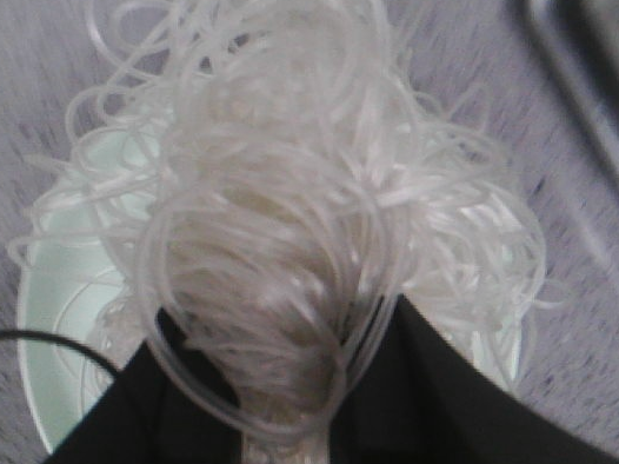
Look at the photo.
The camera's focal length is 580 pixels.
Along the camera's viewing axis, the surface at (108, 181) is 0.21 metres out.
The photo places the surface at (28, 225) at a depth of 0.23 metres.
Weighing the surface at (381, 223) against the surface at (596, 152) for camera distance, the nearer is the surface at (381, 223).
Going straight from the surface at (108, 181) to the surface at (28, 225) covers 0.04 metres.
The camera's distance to the surface at (357, 205) comes out to 0.11 metres.
